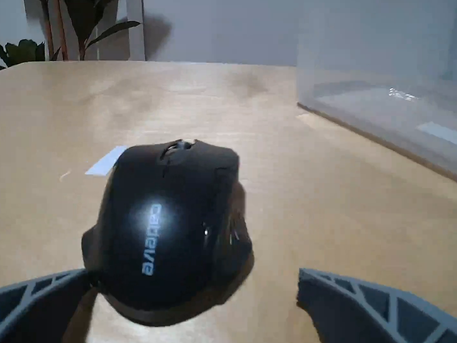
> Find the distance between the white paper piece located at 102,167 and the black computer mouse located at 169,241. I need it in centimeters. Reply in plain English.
Estimated: 13 cm.
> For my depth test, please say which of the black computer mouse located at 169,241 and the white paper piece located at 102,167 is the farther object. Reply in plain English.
That's the white paper piece.
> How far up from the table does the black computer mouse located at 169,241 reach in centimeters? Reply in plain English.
It's 4 cm tall.
